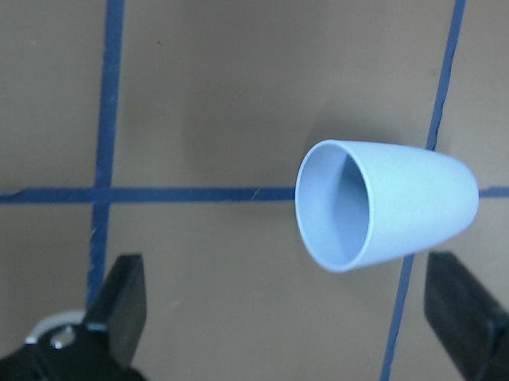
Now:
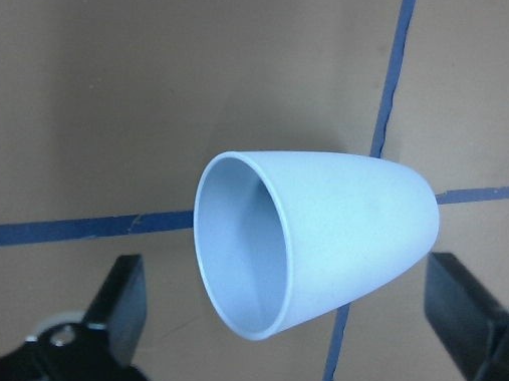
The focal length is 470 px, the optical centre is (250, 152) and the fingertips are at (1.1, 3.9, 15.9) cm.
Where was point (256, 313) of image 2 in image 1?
[342, 252]
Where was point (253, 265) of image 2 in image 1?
[338, 222]
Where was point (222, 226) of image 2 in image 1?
[316, 195]
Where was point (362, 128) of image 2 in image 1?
[419, 132]
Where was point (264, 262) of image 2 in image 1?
[346, 219]
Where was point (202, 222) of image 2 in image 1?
[302, 191]
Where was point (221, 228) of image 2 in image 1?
[315, 197]
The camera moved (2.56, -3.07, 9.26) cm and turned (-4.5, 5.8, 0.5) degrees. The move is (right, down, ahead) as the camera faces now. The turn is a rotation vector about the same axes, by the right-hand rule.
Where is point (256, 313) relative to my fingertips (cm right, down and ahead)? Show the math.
Match in image 1: (342, 252)
Lens distortion: small
Corrected for the turn = (342, 252) rotated by (4.5, -5.8, -0.5) degrees = (293, 212)
Parallax in y = 212 − 313 = -101 px
Pixels from centre = 212 − 152 = 60 px
Depth = (focal length × move down − pixels from centre × move ahead) / parallax = (470 × (-3.07) − 60 × 9.26) / (-101) = (-1442.9 − 555.6) / (-101) = -1998.5 / (-101) = 19.8 cm
Right of the camera = (x − centre x) × depth / focal length = (256 − 250) × 19.8 / 470 = 0.3 cm
Down from the camera = (y − centre y) × depth / focal length = (313 − 152) × 19.8 / 470 = 6.8 cm
From the fingertips = (right, down, depth) − fingertips = (0.3, 6.8, 19.8) − (1.1, 3.9, 15.9) = (-0.8, 2.9, 3.9) cm
If I closed now, would that point be between the fingertips? no
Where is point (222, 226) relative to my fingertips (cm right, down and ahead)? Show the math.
Match in image 1: (316, 195)
Lens distortion: small
Corrected for the turn = (316, 195) rotated by (4.5, -5.8, -0.5) degrees = (268, 157)
Parallax in y = 157 − 226 = -69 px
Pixels from centre = 157 − 152 = 5 px
Depth = (focal length × move down − pixels from centre × move ahead) / parallax = (470 × (-3.07) − 5 × 9.26) / (-69) = (-1442.9 − 46.3) / (-69) = -1489.2 / (-69) = 21.6 cm
Right of the camera = (x − centre x) × depth / focal length = (222 − 250) × 21.6 / 470 = -1.3 cm
Down from the camera = (y − centre y) × depth / focal length = (226 − 152) × 21.6 / 470 = 3.4 cm
From the fingertips = (right, down, depth) − fingertips = (-1.3, 3.4, 21.6) − (1.1, 3.9, 15.9) = (-2.4, -0.5, 5.7) cm
If I closed now, would that point be between the fingertips? no
